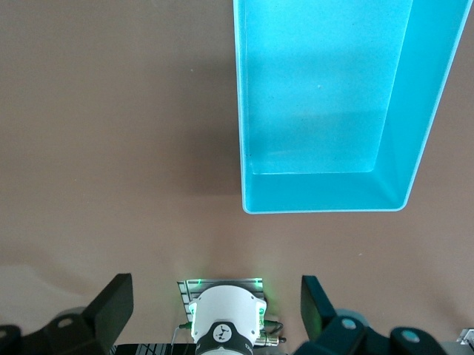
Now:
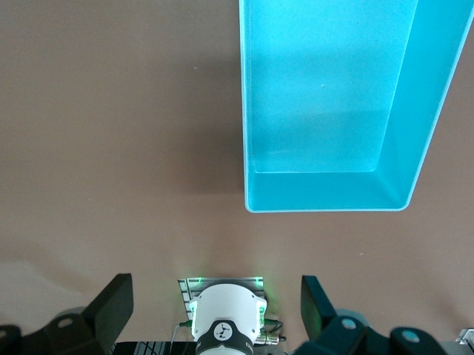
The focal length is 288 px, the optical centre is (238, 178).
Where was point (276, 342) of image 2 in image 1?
[276, 343]
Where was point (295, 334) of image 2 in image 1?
[295, 335]
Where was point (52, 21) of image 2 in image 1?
[48, 25]
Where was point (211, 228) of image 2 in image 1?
[210, 230]
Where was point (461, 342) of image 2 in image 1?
[462, 342]
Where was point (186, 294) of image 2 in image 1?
[185, 296]
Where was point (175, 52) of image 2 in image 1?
[171, 54]
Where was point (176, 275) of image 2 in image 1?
[176, 277]
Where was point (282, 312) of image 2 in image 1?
[282, 313]
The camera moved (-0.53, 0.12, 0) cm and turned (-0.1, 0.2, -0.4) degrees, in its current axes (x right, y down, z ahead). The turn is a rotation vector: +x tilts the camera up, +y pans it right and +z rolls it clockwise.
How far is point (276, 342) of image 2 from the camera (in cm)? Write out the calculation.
Same point in image 1: (276, 343)
Lens distortion: small
Corrected for the turn = (276, 343) rotated by (0.1, -0.2, 0.4) degrees = (274, 343)
Shift in x = 274 - 276 = -2 px, too small to triangulate
Depth ~ 70.7 cm
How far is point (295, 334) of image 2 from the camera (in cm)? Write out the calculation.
Same point in image 1: (295, 335)
Lens distortion: small
Corrected for the turn = (295, 335) rotated by (0.1, -0.2, 0.4) degrees = (293, 335)
Shift in x = 293 - 295 = -2 px, too small to triangulate
Depth ~ 77.3 cm
